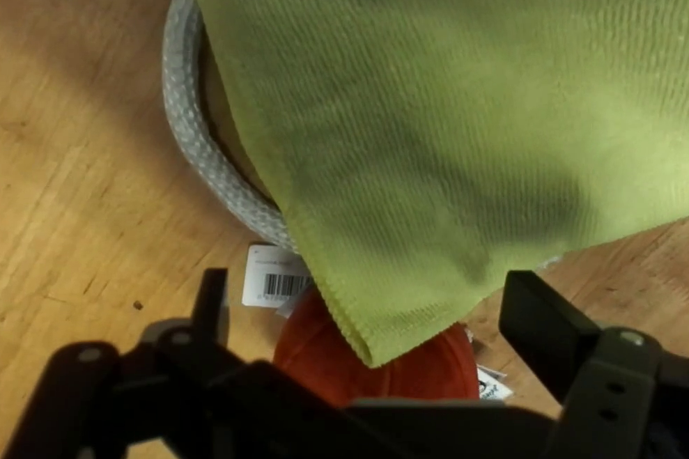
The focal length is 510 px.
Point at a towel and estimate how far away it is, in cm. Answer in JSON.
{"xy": [414, 136], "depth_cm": 15.3}
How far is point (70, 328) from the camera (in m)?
0.245
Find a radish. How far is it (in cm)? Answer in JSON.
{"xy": [321, 370], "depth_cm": 18.1}
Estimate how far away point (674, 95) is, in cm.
14.5
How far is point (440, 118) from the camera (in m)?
0.150
